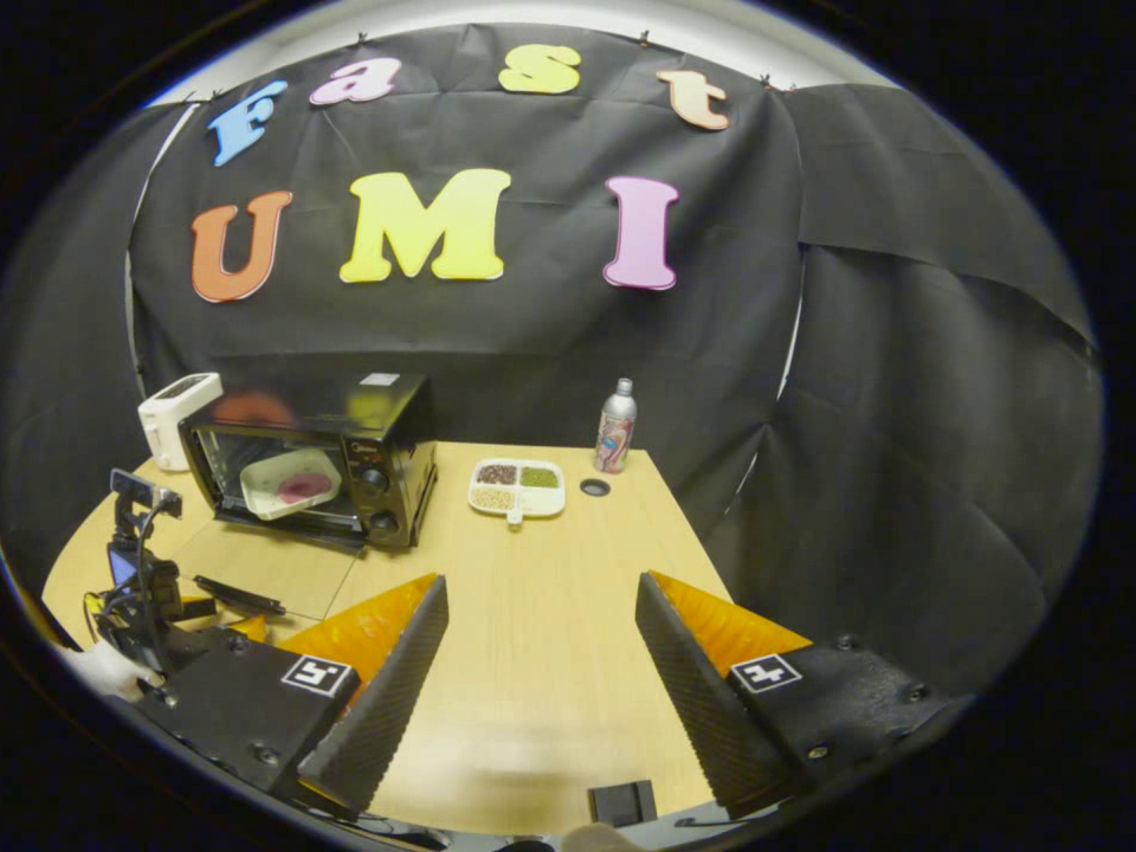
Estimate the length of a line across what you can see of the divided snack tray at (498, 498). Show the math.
Actual size ~ 15.6 cm
Opposite edges: (468, 491), (563, 491)
Apparent size = 563 - 468 = 95 px
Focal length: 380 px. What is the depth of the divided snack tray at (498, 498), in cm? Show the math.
Distance = focal length * actual size / apparent size = 380 * 15.6 / 95 = 62.4 cm
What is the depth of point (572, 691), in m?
0.29
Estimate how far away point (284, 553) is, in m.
0.42
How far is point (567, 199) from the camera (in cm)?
63.2
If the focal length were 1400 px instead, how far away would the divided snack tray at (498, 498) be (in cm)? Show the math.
Distance = focal length * actual size / apparent size = 1400 * 15.6 / 95 = 229.9 cm
